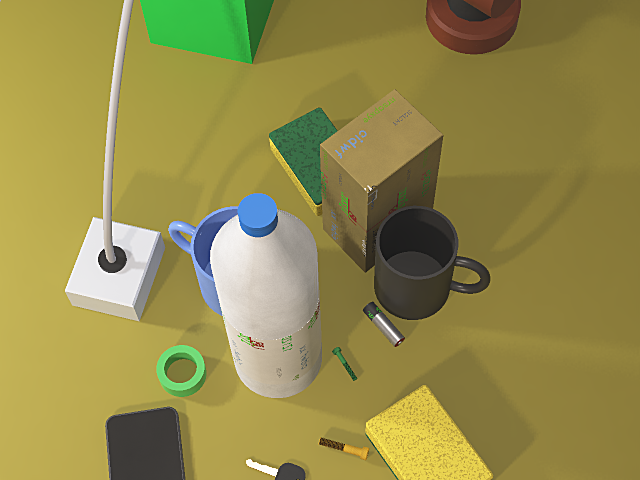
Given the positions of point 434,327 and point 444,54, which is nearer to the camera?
point 434,327

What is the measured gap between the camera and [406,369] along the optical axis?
1.169 meters

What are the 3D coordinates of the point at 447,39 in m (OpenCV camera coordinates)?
(0.142, -0.224, 1.321)

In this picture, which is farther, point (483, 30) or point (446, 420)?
point (483, 30)

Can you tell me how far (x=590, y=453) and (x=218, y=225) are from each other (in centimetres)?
42.3

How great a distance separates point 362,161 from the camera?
1.075 metres

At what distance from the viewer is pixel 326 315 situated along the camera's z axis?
3.923 ft

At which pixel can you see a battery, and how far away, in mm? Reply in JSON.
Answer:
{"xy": [383, 324], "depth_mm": 1175}

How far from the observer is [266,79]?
1.324 meters

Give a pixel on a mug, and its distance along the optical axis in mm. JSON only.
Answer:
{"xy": [420, 253], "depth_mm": 1220}

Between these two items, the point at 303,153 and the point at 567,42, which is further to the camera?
the point at 567,42

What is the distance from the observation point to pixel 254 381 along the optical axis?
1.129 meters

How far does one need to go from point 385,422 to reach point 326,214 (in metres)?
0.222

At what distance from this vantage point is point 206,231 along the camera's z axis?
116.8cm

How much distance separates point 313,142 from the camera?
1250 mm

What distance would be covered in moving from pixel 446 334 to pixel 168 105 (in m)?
0.403

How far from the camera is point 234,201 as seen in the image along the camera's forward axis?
1256mm

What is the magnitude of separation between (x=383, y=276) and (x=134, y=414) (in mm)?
276

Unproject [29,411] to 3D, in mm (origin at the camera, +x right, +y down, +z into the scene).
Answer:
(-284, 168, 1157)
